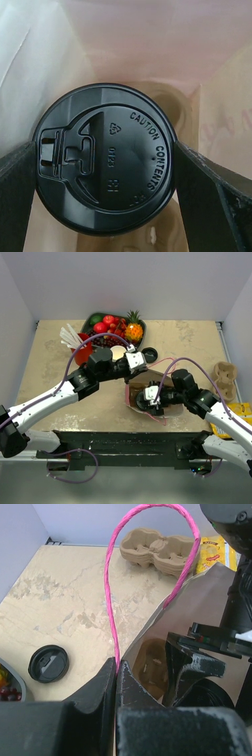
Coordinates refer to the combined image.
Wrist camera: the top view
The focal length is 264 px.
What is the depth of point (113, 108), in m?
0.149
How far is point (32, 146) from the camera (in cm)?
13.4
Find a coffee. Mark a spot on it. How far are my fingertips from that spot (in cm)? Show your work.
Where the fingertips would meet: at (105, 148), depth ≈ 14.9 cm
Coffee: at (106, 158), depth ≈ 14.4 cm
Forward = object depth - fingertip depth = 14.4 - 14.9 = -0.5 cm
Right of the fingertips ≈ 0.1 cm
Down from the fingertips ≈ 0.5 cm
Total distance = sqrt(forward^2 + right^2 + down^2) = sqrt((-0.5)^2 + 0.1^2 + 0.5^2) = 0.7 cm
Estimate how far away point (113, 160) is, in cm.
14.4
